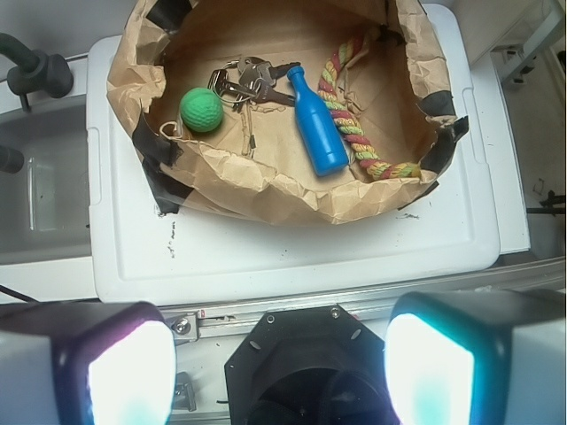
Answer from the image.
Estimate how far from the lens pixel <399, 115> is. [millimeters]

282 mm

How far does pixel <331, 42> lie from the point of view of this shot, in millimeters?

295 mm

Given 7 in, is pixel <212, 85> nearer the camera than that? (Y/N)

N

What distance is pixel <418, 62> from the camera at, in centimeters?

19.4 cm

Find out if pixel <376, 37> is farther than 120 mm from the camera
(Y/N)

Y

